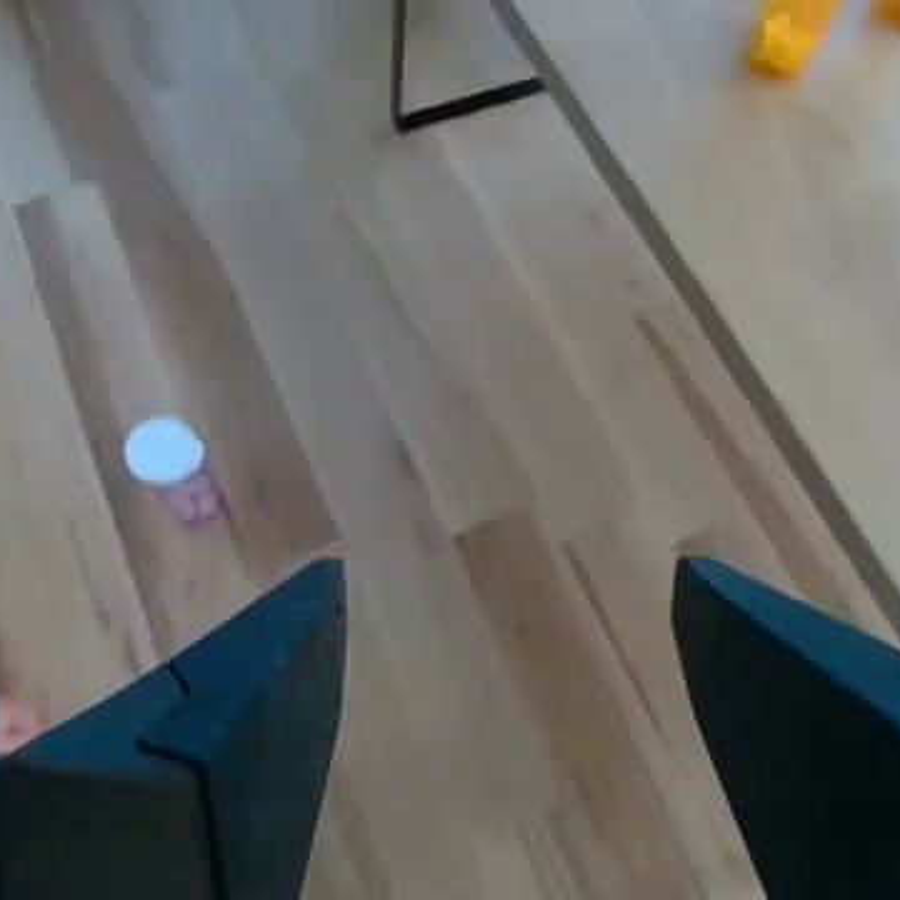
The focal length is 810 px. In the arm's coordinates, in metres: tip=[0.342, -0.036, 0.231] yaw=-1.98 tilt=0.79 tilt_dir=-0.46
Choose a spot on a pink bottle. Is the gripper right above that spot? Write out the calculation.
Pink bottle: pixel (171, 461)
Spot straight below the gripper: (444, 745)
Error right in the picture ≈ -0.105 m
Error up in the picture ≈ 0.094 m
Picture right, in the arm's axes = (cos(yaw), sin(yaw)) = (cos(-1.98), sin(-1.98)) = (-0.398, -0.917)
Picture up, in the arm's axes = (-sin(yaw), cos(yaw)) = (0.917, -0.398)
Move = error right · picture right + error up · picture up = -0.105 · (-0.398, -0.917) + 0.094 · (0.917, -0.398) = (0.128, 0.059) m
Goal = tip + move = (0.342, -0.036) + (0.128, 0.059) = (0.470, 0.023) m
Distance to move = √(0.128² + 0.059²) = 0.141 m
Lined up (within 0.02 m)? 0.141 ≥ 0.02, so no
